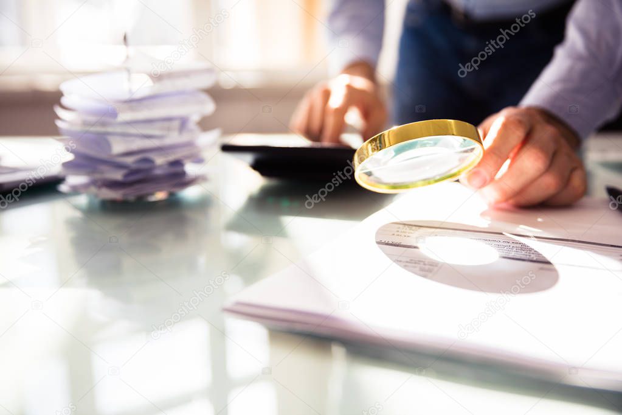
1. How wide is the stack of papers at (134,132), so I know how far to open the claw? Roughly is fine. Tell me briefly.
Somewhere near 14 cm.
2. For this image, determine the depth of the gold rim of magnifying glass. Roughly is fine. Tell me briefly.
Close to 46 cm.
3. Say how far the magnifying glass lens at (418,162) is from the stack of papers at (134,132). Roughly is fine. Tell me briefly.
Close to 26 cm.
